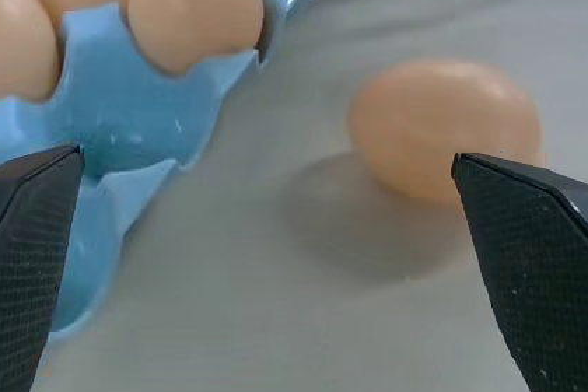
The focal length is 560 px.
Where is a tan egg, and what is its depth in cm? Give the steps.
Location: (422, 112)
Endpoints: (366, 164), (518, 85)
Span in pixels = sqrt((518 - 366)^2 + (164 - 85)^2) = 171 px
Actual span: about 4.5 cm
Distance from the camera = focal length * actual span / span in pixels = 560 * 4.5 / 171 = 14.7 cm
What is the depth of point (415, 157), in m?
0.145
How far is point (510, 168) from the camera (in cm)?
8.7
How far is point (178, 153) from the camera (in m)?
0.162
